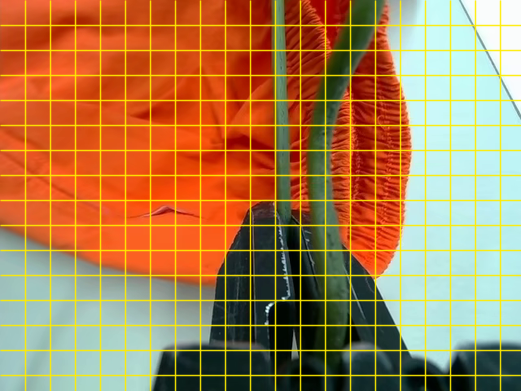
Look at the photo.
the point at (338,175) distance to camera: 0.11 metres
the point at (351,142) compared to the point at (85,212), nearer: The point at (351,142)
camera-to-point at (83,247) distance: 0.15 metres
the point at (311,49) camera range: 0.11 metres
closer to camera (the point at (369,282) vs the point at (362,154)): The point at (369,282)
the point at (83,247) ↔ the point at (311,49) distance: 0.13 metres
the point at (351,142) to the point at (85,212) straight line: 0.13 metres
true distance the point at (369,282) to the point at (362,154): 0.07 metres
